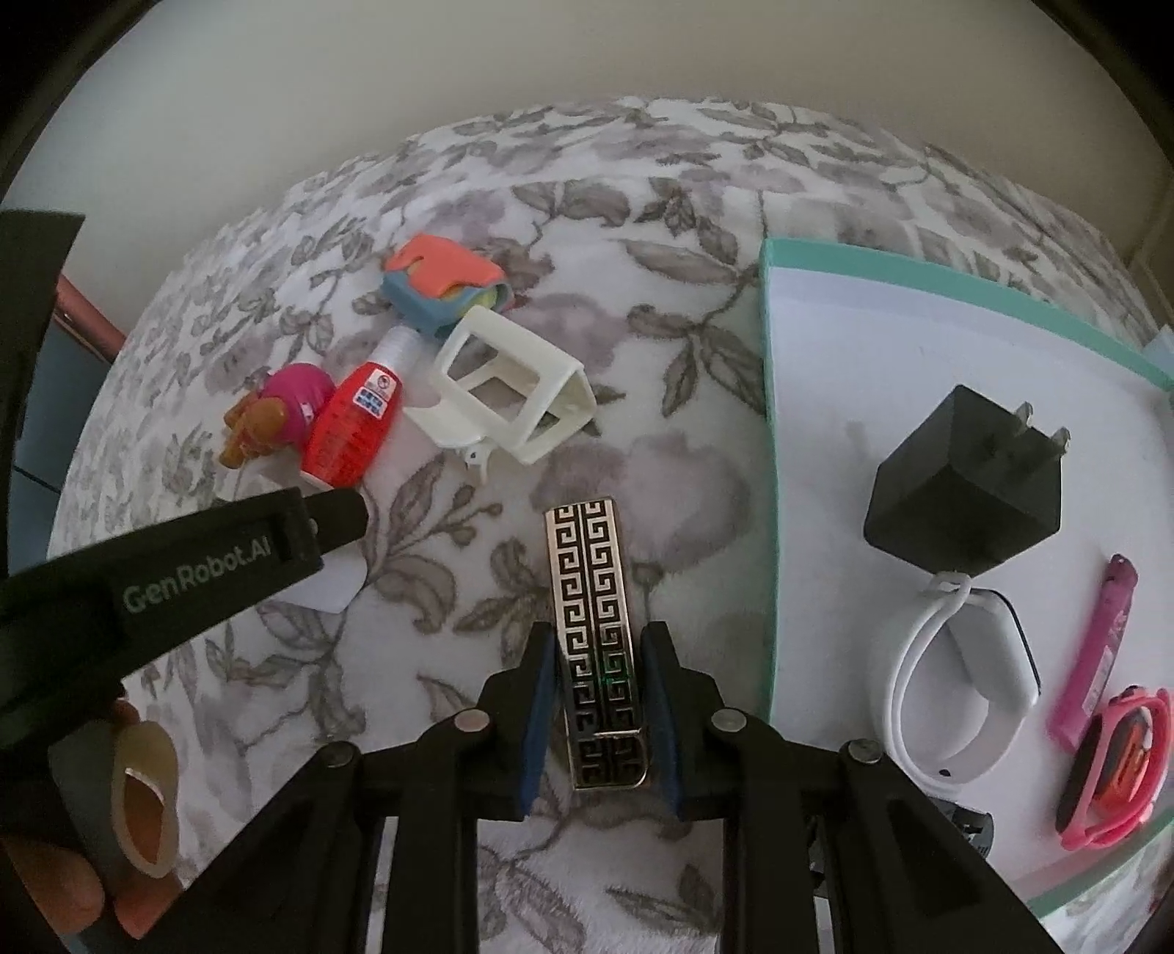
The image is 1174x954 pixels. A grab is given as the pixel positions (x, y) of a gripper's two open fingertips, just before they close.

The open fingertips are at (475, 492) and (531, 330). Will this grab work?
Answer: Yes

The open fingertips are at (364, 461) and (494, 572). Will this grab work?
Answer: No

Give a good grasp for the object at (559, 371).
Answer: [[418, 509], [583, 330]]

